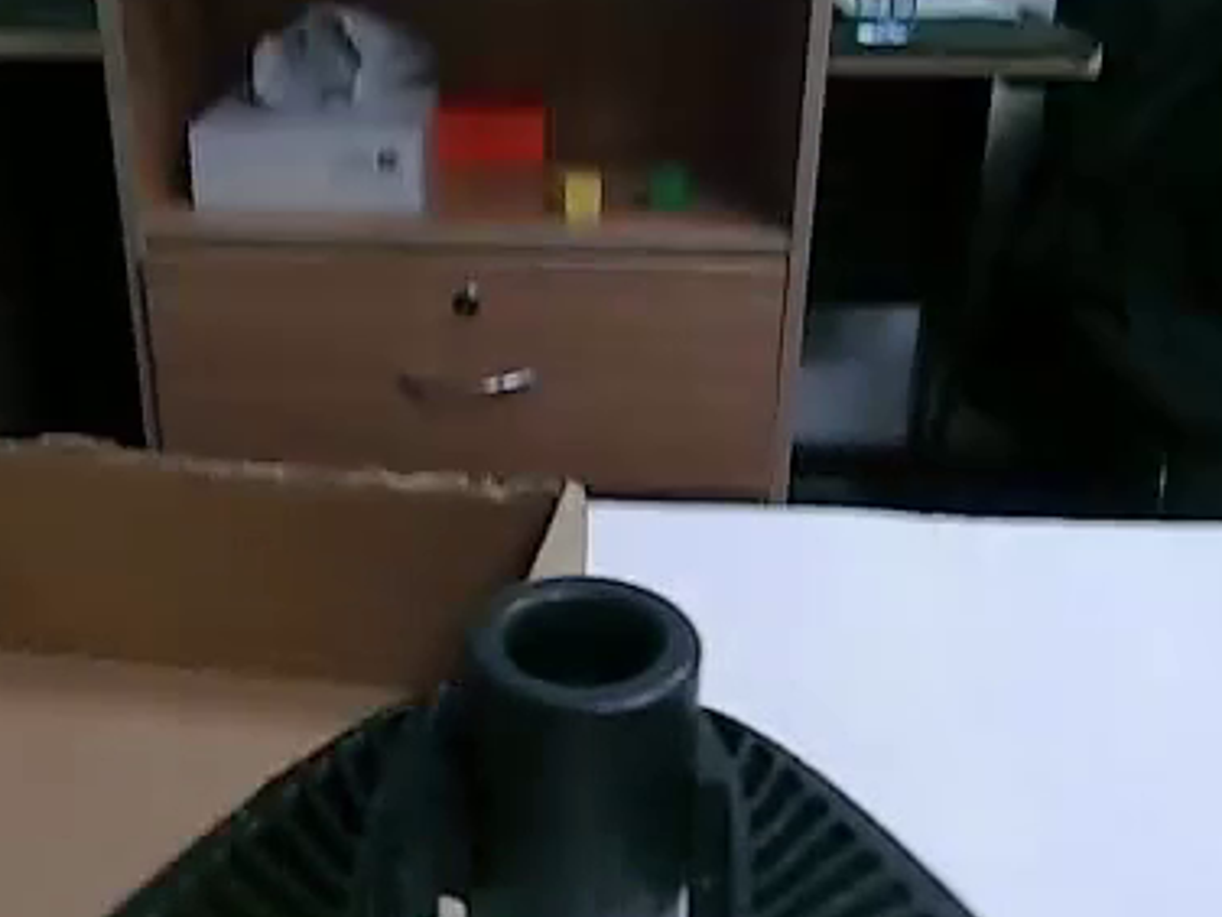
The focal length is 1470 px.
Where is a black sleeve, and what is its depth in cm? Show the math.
Pixel: (580, 785)
Edges: (464, 803), (694, 819)
Size in the image = √((694 - 464)² + (819 - 803)²) = 231 px
True size ≈ 1.9 cm
Depth = focal length × true size / size in the image = 1470 × 1.9 / 231 = 12.1 cm
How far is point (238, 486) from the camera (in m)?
0.286
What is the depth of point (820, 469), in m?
1.542
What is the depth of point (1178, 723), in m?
0.299
